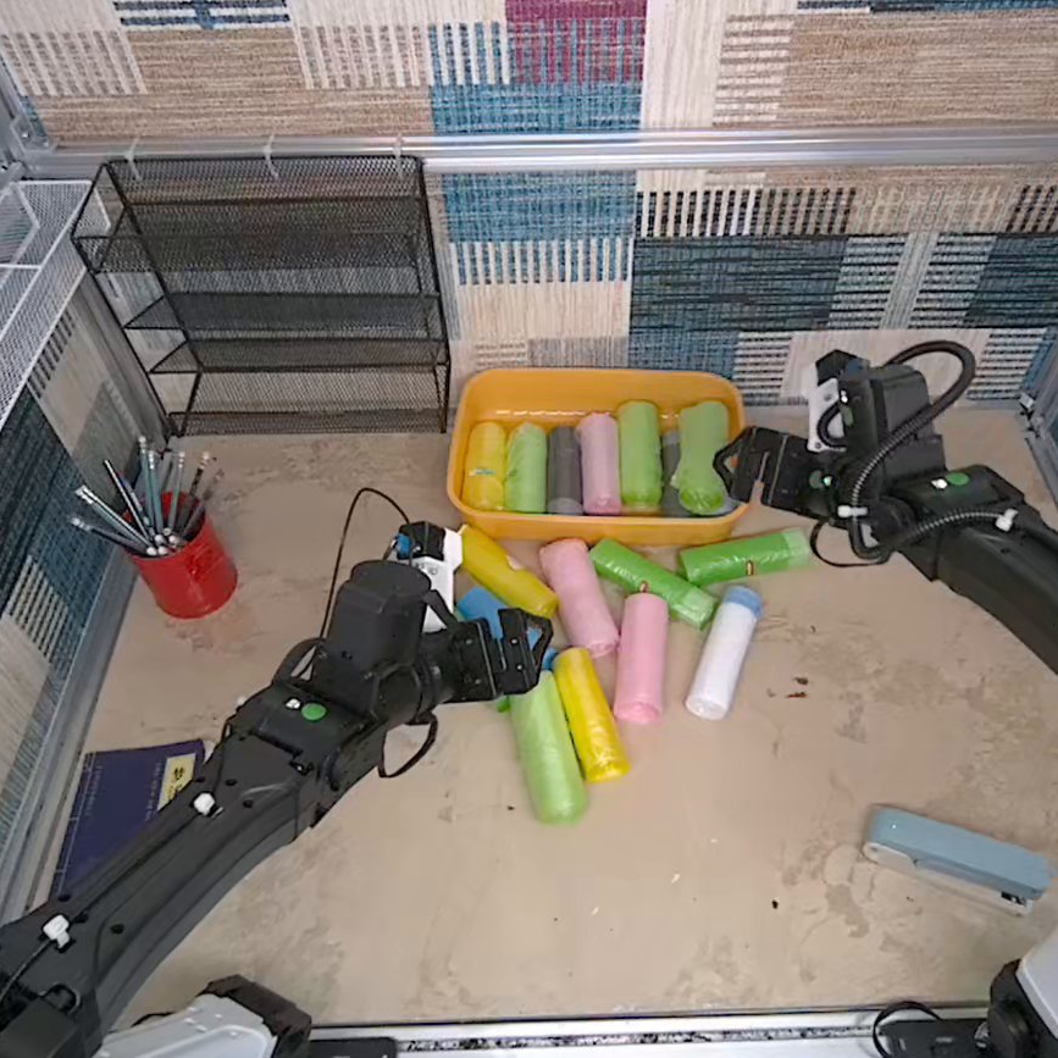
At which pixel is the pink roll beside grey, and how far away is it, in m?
(599, 430), 1.162 m
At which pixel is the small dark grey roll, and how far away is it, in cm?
(564, 444), 114.4 cm
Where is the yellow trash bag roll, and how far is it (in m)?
(486, 457), 1.130 m
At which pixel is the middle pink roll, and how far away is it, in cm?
(643, 618), 99.4 cm
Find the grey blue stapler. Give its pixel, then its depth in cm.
(1008, 876), 79.6 cm
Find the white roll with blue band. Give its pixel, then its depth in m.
(729, 644), 0.967 m
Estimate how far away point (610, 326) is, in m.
1.17
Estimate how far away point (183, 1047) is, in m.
0.57
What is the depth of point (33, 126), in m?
0.94
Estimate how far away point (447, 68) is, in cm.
90.3
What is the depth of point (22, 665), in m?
0.96
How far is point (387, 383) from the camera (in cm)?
121.9
